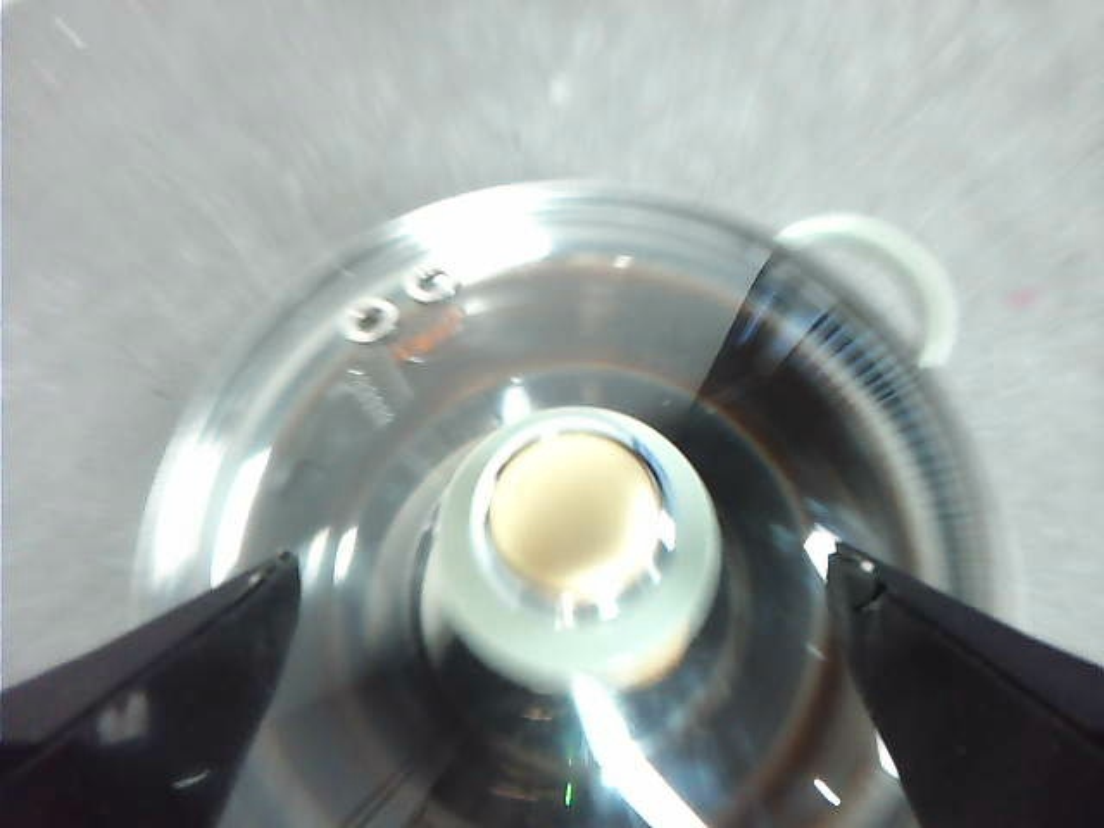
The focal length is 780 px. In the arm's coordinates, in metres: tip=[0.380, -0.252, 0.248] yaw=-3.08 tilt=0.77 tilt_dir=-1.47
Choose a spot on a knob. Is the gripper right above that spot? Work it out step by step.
Knob: pixel (570, 551)
Going straight down, the gripper lands at: (575, 618)
Gap right in the picture: about 0.000 m
Gap up in the picture: about 0.013 m
Picture right, in the arm's axes = (cos(yaw), sin(yaw)) = (cos(-3.08), sin(-3.08)) = (-0.998, -0.062)
Picture up, in the arm's axes = (-sin(yaw), cos(yaw)) = (0.062, -0.998)
Move = gap right * picture right + gap up * picture up = 0.000 * (-0.998, -0.062) + 0.013 * (0.062, -0.998) = (0.001, -0.013) m
Target = tip + move = (0.380, -0.252) + (0.001, -0.013) = (0.381, -0.265) m
Length of the move = sqrt(0.001^2 + (-0.013)^2) = 0.013 m
Lined up (within 0.02 m)? 0.013 < 0.02, so yes
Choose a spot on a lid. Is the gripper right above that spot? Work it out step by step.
Lid: pixel (309, 430)
Going straight down, the gripper lands at: (575, 618)
Gap right in the picture: about -0.088 m
Gap up in the picture: about 0.071 m
Picture right, in the arm's axes = (cos(yaw), sin(yaw)) = (cos(-3.08), sin(-3.08)) = (-0.998, -0.062)
Picture up, in the arm's axes = (-sin(yaw), cos(yaw)) = (0.062, -0.998)
Move = gap right * picture right + gap up * picture up = -0.088 * (-0.998, -0.062) + 0.071 * (0.062, -0.998) = (0.092, -0.065) m
Target = tip + move = (0.380, -0.252) + (0.092, -0.065) = (0.472, -0.317) m
Length of the move = sqrt(0.092^2 + (-0.065)^2) = 0.113 m
Lined up (within 0.02 m)? 0.113 >= 0.02, so no
